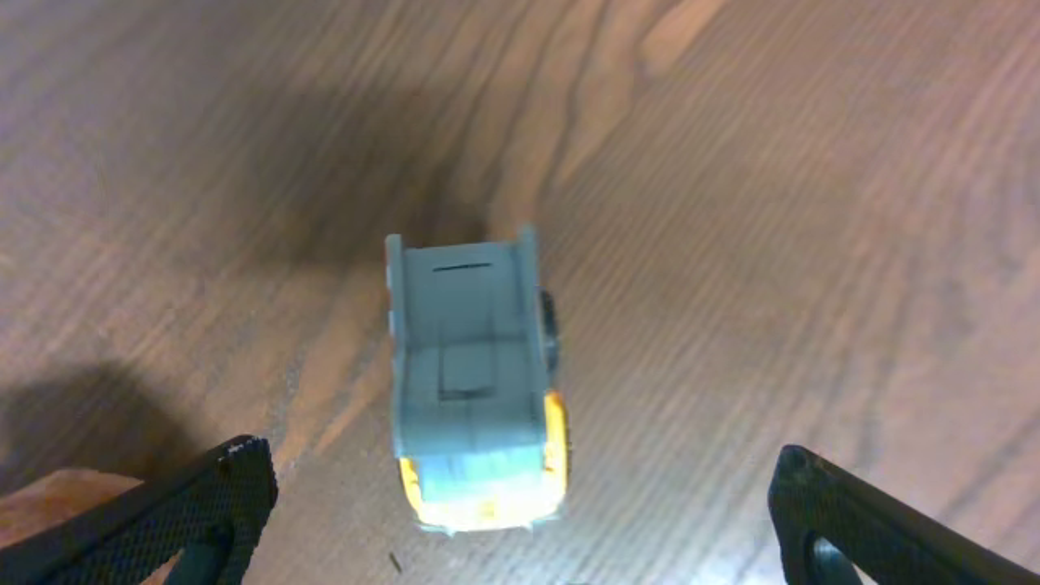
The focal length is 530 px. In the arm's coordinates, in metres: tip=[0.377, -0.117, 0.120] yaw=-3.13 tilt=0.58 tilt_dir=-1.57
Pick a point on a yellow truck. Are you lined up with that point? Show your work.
Yellow truck: at (480, 390)
Going straight down, the gripper lands at: (513, 443)
Error right in the image: about -0.010 m
Error up in the image: about 0.014 m
Image right, in the arm's axes = (cos(yaw), sin(yaw)) = (cos(-3.13), sin(-3.13)) = (-1.000, -0.012)
Image up, in the arm's axes = (-sin(yaw), cos(yaw)) = (0.012, -1.000)
Move = error right * image right + error up * image up = -0.010 * (-1.000, -0.012) + 0.014 * (0.012, -1.000) = (0.010, -0.014) m
Goal = tip + move = (0.377, -0.117) + (0.010, -0.014) = (0.387, -0.131) m
Distance to move = sqrt(0.010^2 + (-0.014)^2) = 0.017 m
Lined up (within 0.02 m)? 0.017 < 0.02, so yes
